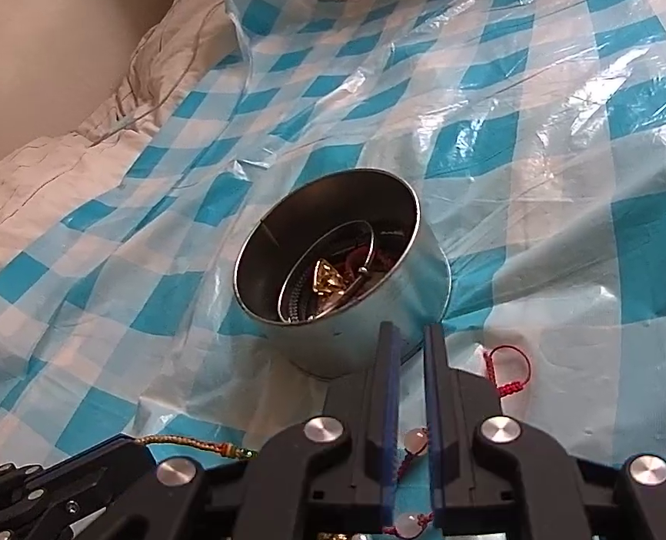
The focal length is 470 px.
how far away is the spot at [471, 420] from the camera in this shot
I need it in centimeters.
Approx. 8.4 centimeters.
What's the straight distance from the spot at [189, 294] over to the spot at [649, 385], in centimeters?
Approx. 29.5 centimeters.
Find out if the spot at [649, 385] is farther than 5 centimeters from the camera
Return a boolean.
True
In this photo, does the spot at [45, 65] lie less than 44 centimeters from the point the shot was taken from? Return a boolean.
False
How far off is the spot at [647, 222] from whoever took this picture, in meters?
Approx. 0.159 meters.
